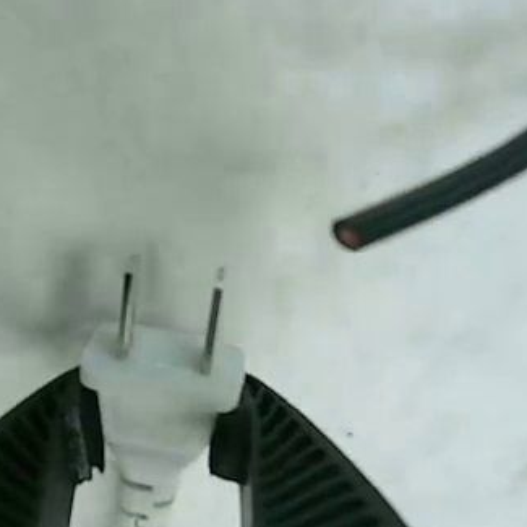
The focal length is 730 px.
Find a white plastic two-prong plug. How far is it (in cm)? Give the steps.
Pixel: (162, 385)
Edge pixels: (101, 411), (244, 376)
Span in the image = √((244 - 101)² + (411 - 376)²) = 147 px
Physical span ≈ 2.4 cm
Depth = focal length · physical span / span in the image = 730 · 2.4 / 147 = 11.9 cm
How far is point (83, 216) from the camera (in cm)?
11.3
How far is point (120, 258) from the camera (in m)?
0.12
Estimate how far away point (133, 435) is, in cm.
12.0
